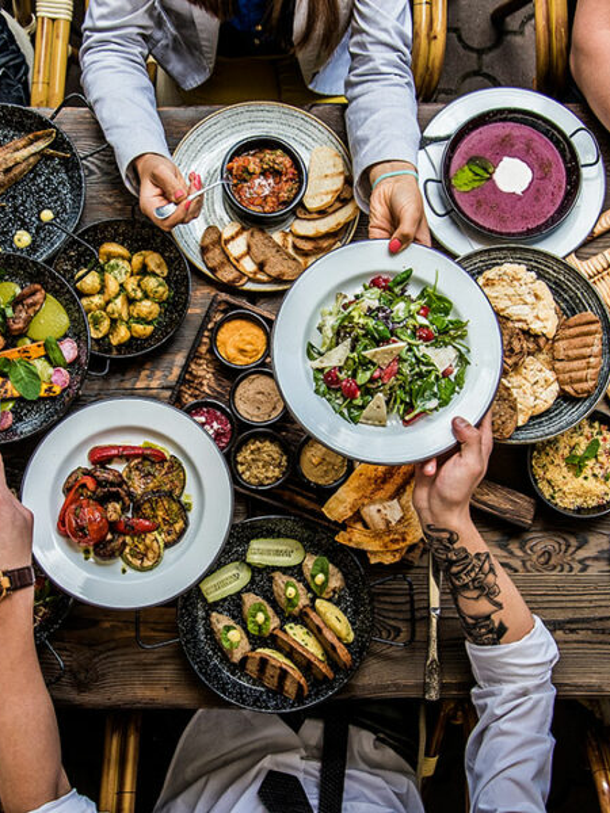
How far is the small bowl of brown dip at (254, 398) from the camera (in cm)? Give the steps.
Edges: (257, 369), (257, 426)
Real size ≈ 18.8 cm
Size in pixels = 426 − 369 = 57 px
Focal length ≈ 720 px
Distance from the camera = focal length × real size / size in pixels = 720 × 18.8 / 57 = 237.5 cm
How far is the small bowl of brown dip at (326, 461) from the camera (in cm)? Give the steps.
Edges: (297, 452), (344, 479)
Real size ≈ 18.0 cm
Size in pixels = √((344 − 297)² + (479 − 452)²) = 54 px
Distance from the camera = focal length × real size / size in pixels = 720 × 18.0 / 54 = 240.0 cm
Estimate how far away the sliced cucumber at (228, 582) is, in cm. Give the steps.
Edges: (202, 594), (251, 569)
Real size ≈ 18.0 cm
Size in pixels = √((251 − 202)² + (594 − 569)²) = 55 px
Distance from the camera = focal length × real size / size in pixels = 720 × 18.0 / 55 = 235.6 cm
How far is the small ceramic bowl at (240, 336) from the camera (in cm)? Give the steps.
Edges: (211, 339), (269, 339)
Real size ≈ 20.0 cm
Size in pixels = 269 − 211 = 58 px
Distance from the camera = focal length × real size / size in pixels = 720 × 20.0 / 58 = 248.3 cm
